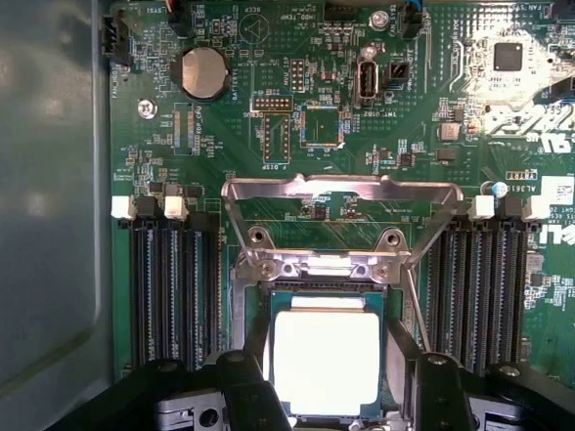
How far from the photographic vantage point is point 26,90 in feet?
0.387

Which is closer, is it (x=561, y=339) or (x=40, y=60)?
(x=40, y=60)

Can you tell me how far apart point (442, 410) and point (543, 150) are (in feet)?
0.399

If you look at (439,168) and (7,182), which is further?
(439,168)

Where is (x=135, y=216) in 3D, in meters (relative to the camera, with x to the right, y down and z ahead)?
(-0.057, 0.000, 0.146)

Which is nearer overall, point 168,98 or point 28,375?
point 28,375

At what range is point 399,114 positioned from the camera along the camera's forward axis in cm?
15.4

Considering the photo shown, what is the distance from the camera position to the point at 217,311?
6.35 inches

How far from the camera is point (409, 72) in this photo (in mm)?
145

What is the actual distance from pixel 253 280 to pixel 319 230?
0.034m

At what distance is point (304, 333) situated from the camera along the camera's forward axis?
5.72 inches

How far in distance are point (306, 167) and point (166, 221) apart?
59mm

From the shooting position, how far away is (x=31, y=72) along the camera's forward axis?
0.120 metres

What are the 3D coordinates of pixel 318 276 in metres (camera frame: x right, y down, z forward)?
(0.012, 0.024, 0.153)

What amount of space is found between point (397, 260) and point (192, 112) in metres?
0.103

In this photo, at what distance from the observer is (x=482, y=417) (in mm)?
93

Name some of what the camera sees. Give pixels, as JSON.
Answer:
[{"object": "cpu cover", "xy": [340, 192]}]

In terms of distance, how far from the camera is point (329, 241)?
0.159 metres
